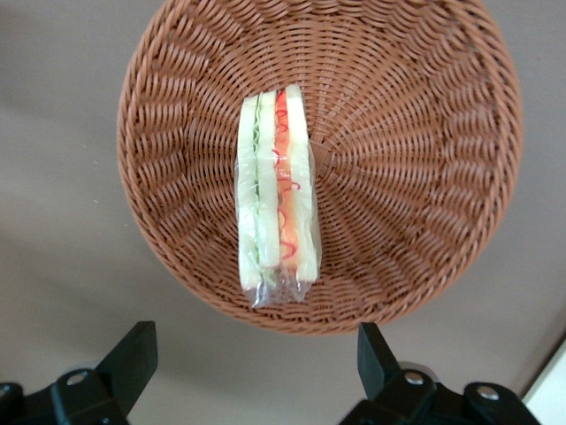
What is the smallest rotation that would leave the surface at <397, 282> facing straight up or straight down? 62 deg.
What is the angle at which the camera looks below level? 72 deg.
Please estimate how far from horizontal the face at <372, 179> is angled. 6 deg.
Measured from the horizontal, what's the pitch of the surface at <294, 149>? 40 deg.
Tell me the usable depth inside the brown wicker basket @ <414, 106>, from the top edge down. 0.043 m.
